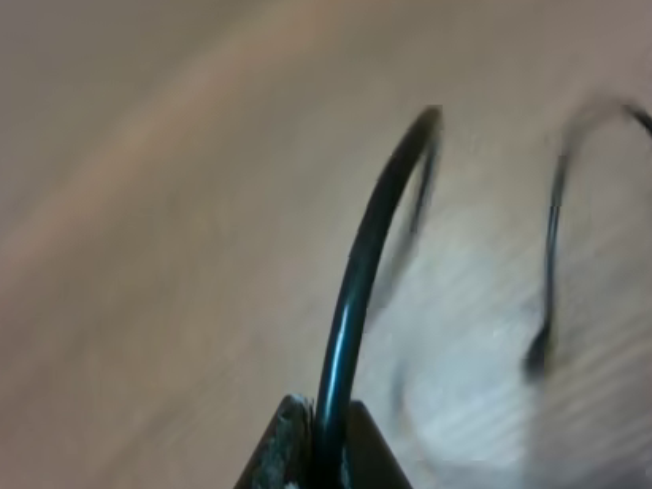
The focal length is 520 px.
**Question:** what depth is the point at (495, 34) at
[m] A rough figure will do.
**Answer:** 0.37 meters.

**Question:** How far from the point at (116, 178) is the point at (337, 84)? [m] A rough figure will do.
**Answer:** 0.22 meters.

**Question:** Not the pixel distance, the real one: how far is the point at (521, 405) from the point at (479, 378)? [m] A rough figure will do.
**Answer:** 0.03 meters.

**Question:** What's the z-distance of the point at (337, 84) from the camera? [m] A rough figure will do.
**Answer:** 0.41 meters.

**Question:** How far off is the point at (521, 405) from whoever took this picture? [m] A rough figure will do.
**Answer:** 0.32 meters.

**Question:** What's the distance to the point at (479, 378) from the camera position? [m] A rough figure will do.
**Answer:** 0.33 meters.

